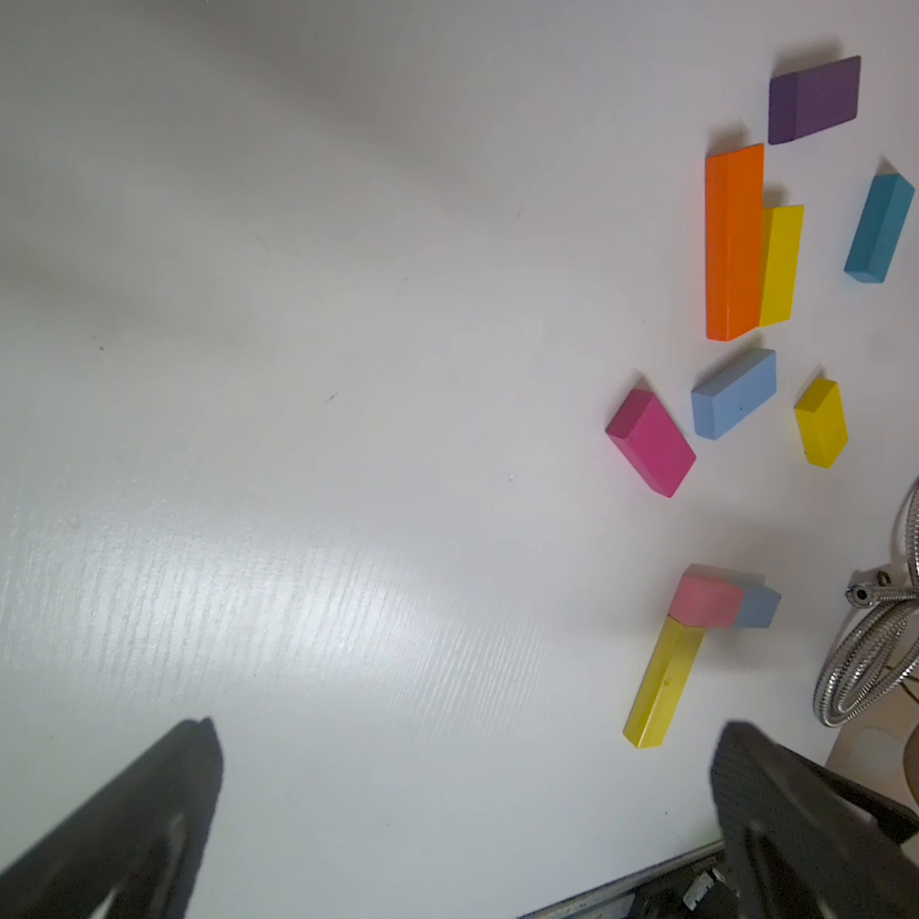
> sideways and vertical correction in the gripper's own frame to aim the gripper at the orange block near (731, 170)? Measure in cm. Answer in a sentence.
The alignment correction needed for the orange block near (731, 170) in the end effector's frame is 13.2 centimeters right and 9.3 centimeters up.
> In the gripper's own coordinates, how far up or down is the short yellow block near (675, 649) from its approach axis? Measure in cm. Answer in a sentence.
The gripper's vertical error to the short yellow block near (675, 649), expressed in its own frame, is 17.8 centimeters down.
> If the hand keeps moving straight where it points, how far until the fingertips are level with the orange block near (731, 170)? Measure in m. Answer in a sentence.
The remaining forward travel before the fingers are even with the orange block near (731, 170) is 0.226 meters.
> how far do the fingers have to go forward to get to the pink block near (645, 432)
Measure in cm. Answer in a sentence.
The approach-axis offset between the TCP and the pink block near (645, 432) is 18.6 centimeters.
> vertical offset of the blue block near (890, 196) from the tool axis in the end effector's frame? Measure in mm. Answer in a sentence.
The TCP, moving up or down in the gripper's frame to center on the blue block near (890, 196), needs to go 80 millimeters up.
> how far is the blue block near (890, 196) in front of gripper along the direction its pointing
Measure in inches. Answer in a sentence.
The blue block near (890, 196) lies ahead of the gripper tips, along the gripper axis, by 12.1 inches.
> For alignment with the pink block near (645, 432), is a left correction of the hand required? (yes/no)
no
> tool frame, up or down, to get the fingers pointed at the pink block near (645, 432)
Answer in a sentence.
For pointing at the pink block near (645, 432), the required vertical shift in the end effector's frame is down.
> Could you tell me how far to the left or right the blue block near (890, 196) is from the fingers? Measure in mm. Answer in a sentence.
For the fingers to line up with the blue block near (890, 196), the hand should shift 277 millimeters right.
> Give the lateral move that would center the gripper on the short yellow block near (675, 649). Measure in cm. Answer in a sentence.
The left/right displacement of the short yellow block near (675, 649) relative to the tool tip is 14.1 centimeters right.
